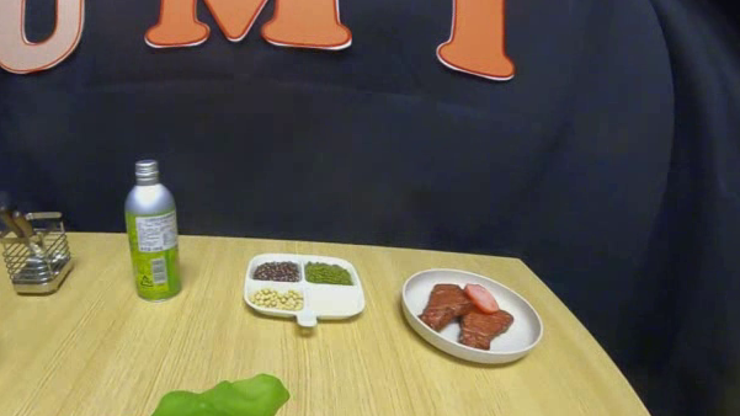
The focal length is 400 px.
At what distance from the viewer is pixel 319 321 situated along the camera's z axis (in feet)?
1.560

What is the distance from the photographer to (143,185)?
420 millimetres

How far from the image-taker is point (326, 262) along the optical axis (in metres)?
0.610

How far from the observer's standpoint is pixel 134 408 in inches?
10.63

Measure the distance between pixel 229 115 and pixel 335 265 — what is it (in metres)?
0.362

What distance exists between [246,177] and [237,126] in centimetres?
11.4

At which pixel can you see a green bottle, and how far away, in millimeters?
(153, 234), 426 millimeters

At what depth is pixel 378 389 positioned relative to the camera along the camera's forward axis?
1.207 feet

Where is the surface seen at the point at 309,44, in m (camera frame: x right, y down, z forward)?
(-0.080, -0.333, 0.657)

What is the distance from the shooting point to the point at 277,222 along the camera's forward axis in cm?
76.4

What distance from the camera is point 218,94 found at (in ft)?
2.194

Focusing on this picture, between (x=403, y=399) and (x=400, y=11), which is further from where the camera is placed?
(x=400, y=11)

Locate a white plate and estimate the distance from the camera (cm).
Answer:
(473, 315), 50.3 cm

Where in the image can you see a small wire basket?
[35, 252]

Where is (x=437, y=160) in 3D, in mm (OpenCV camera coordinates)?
(131, -105, 759)

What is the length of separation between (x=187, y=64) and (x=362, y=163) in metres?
0.376

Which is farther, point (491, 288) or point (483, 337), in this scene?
point (491, 288)

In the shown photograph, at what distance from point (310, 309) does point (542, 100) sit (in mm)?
645

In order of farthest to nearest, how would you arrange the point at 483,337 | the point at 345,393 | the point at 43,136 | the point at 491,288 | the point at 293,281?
the point at 43,136, the point at 491,288, the point at 293,281, the point at 483,337, the point at 345,393

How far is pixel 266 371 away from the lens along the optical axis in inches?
14.43
